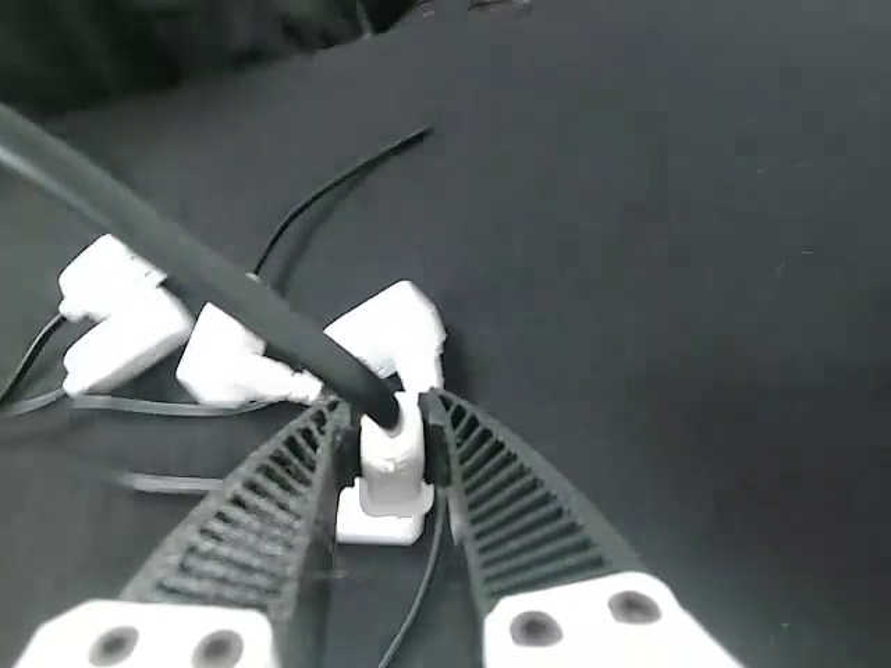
Question: I'm about to grab the small white plug at x=146, y=327. How wide is it? Measure in inches.
Answer: The small white plug at x=146, y=327: about 1.0 in.

Question: Please, the length of the small white plug at x=146, y=327? Measure in inches.
Answer: It comes to about 2.4 in.

